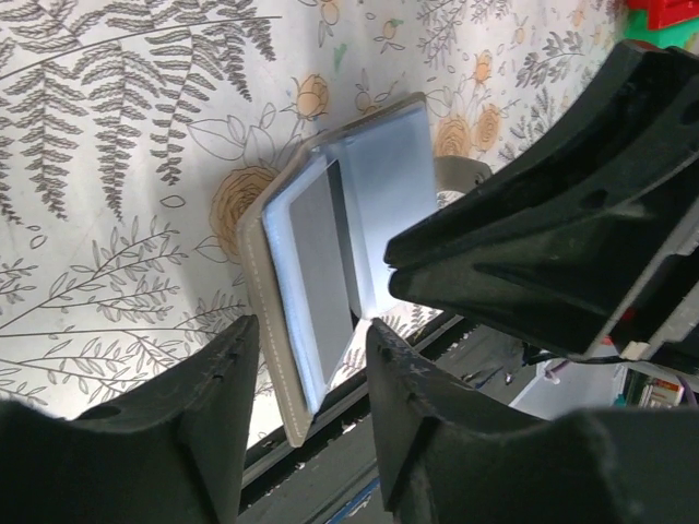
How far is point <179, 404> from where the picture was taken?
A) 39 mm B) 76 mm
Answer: B
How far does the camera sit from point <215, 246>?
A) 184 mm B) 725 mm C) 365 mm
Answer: A
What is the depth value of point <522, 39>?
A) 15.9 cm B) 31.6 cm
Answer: B
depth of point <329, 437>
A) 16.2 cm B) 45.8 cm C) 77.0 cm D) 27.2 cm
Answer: D
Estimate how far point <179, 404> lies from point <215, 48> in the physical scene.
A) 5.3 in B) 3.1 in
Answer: A
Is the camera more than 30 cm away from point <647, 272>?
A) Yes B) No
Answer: B
